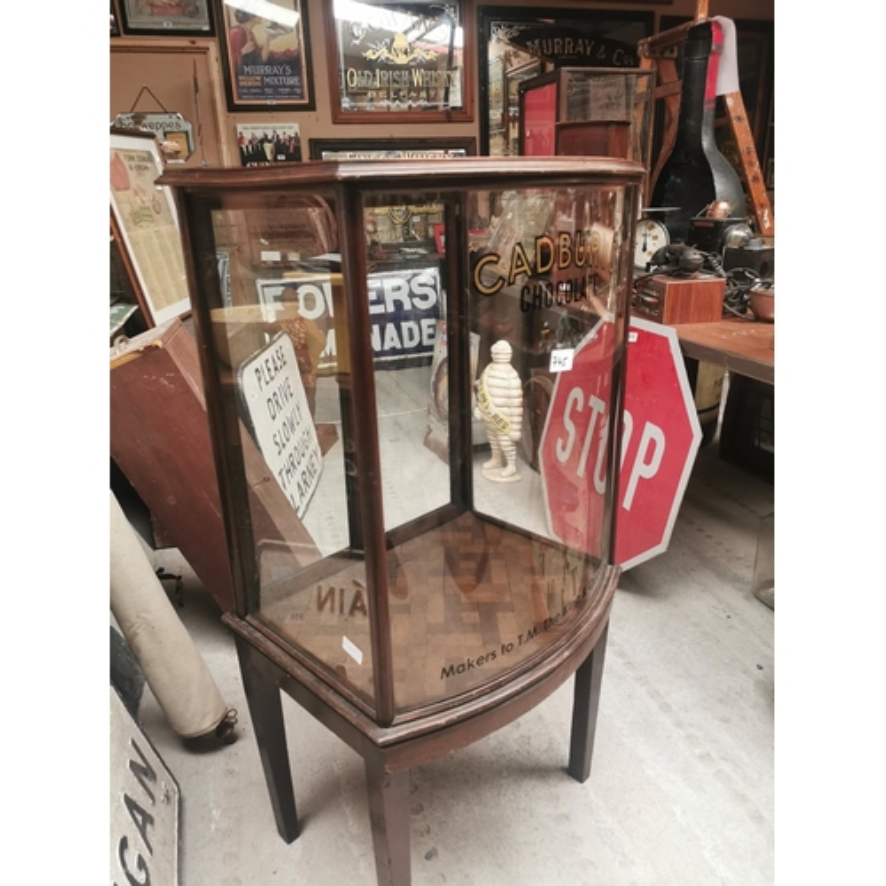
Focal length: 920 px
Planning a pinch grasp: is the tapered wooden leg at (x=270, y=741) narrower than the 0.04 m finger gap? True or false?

False.

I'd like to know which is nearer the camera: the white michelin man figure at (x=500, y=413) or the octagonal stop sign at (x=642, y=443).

The white michelin man figure.

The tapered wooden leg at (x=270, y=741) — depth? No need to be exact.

2.0 m.

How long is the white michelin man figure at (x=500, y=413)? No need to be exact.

0.3 m.

